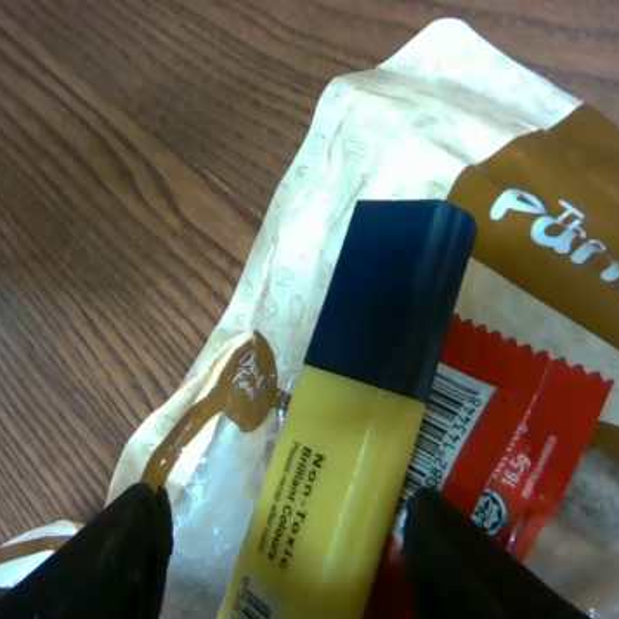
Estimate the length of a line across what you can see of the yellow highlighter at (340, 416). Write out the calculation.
Physical size ≈ 2.3 cm
Edges: (291, 400), (416, 442)
Size in pixels = √((416 − 291)² + (442 − 400)²) = 132 px
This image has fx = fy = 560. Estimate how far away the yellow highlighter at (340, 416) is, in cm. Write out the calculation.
Distance = focal length × physical size ÷ size in pixels = 560 × 2.3 ÷ 132 = 9.8 cm
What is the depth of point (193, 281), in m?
0.164
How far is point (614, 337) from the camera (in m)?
0.092
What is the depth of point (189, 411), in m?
0.140
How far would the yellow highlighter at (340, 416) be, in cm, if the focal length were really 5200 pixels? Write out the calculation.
Distance = focal length × physical size ÷ size in pixels = 5200 × 2.3 ÷ 132 = 90.6 cm
